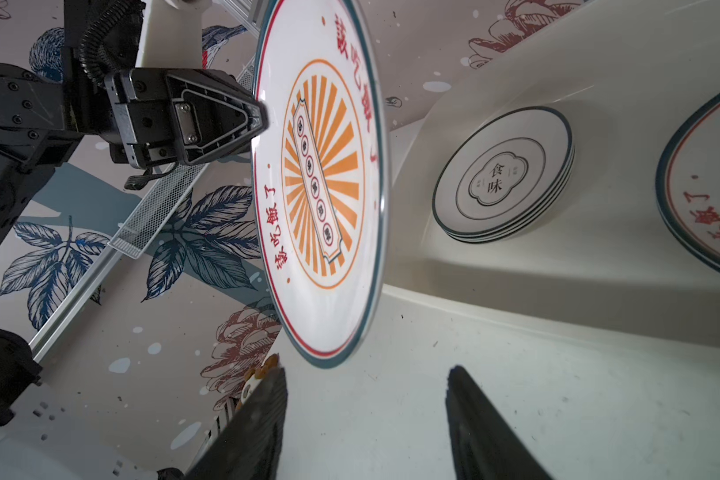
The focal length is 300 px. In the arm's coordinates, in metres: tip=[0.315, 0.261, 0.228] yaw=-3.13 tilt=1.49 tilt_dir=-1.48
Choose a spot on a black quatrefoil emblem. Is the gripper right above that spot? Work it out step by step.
Black quatrefoil emblem: at (501, 176)
Spot straight below the gripper: below the image
Error right in the image ≈ 0.066 m
Error up in the image ≈ 0.276 m
Image right, in the arm's axes = (cos(yaw), sin(yaw)) = (cos(-3.13), sin(-3.13)) = (-1.000, -0.012)
Image up, in the arm's axes = (-sin(yaw), cos(yaw)) = (0.012, -1.000)
Move = error right × image right + error up × image up = 0.066 × (-1.000, -0.012) + 0.276 × (0.012, -1.000) = (-0.063, -0.277) m
New position = tip + move = (0.315, 0.261) + (-0.063, -0.277) = (0.252, -0.016) m
Distance to move = √((-0.063)² + (-0.277)²) = 0.284 m
Lined up (within 0.02 m)? 0.284 ≥ 0.02, so no
